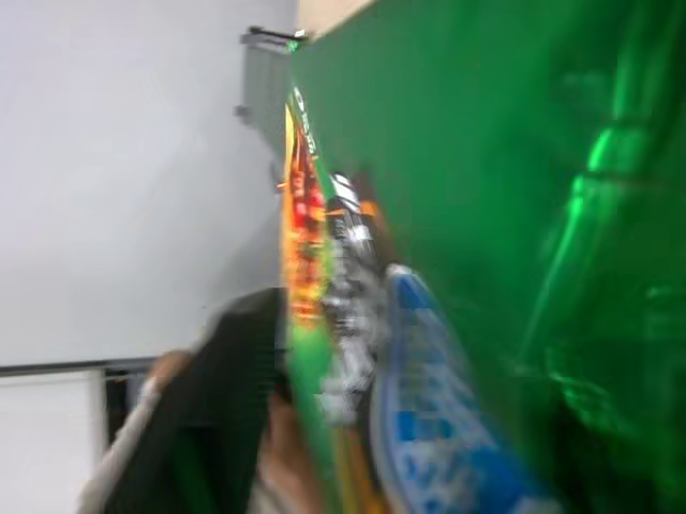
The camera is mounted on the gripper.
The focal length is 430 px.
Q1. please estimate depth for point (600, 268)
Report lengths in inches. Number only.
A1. 3.1

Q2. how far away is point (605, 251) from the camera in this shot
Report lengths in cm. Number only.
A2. 7.8

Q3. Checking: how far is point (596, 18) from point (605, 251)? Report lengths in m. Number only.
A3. 0.047

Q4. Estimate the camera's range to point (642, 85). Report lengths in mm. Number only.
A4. 76

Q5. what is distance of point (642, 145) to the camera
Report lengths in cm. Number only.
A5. 7.6

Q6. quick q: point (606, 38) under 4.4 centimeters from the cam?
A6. no

